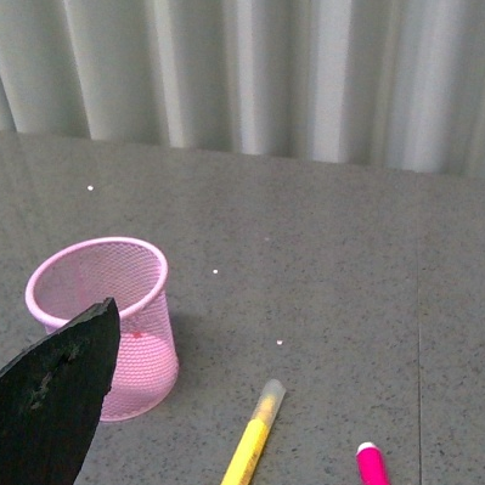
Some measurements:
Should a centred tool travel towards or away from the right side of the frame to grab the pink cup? away from
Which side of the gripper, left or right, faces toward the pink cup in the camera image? left
